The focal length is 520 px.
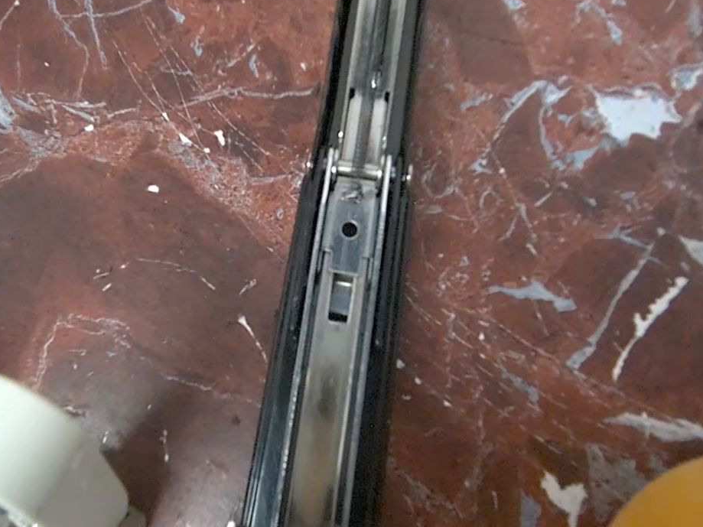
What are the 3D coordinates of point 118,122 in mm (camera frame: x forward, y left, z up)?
(159, 76, 43)

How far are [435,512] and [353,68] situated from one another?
118 millimetres

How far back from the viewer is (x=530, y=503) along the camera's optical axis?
140 millimetres

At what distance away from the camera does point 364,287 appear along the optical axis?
0.140 meters

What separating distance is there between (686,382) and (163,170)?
0.155 metres

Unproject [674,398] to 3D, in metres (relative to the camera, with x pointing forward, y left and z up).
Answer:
(0.145, -0.081, -0.032)

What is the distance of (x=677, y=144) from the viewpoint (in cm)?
15.7

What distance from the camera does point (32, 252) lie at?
151 mm

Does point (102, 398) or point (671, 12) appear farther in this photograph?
point (671, 12)

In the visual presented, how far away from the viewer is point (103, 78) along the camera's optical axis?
6.36 inches

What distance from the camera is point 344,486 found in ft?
0.422

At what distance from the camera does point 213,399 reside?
14.4 centimetres

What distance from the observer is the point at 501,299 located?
15.0cm

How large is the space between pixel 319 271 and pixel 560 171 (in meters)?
0.074

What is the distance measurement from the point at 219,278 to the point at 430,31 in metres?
0.096

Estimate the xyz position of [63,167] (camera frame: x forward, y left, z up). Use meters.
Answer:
(0.156, 0.094, 0.029)

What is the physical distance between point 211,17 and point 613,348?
15.1 centimetres

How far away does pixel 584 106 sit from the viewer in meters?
0.159

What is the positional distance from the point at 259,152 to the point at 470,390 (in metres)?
0.088
